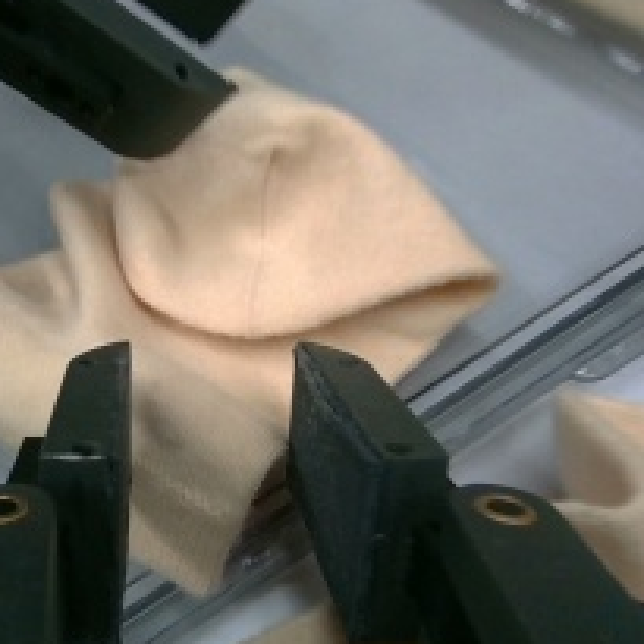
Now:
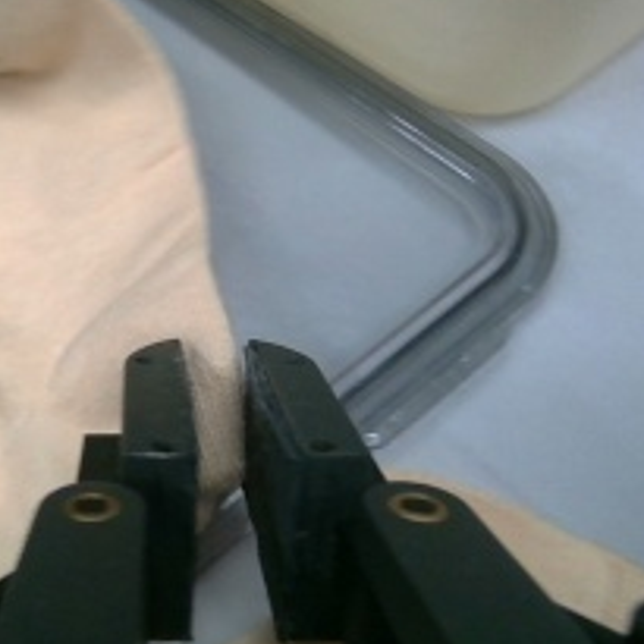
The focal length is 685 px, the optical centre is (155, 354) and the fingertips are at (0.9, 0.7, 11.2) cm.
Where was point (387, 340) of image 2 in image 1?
[593, 282]
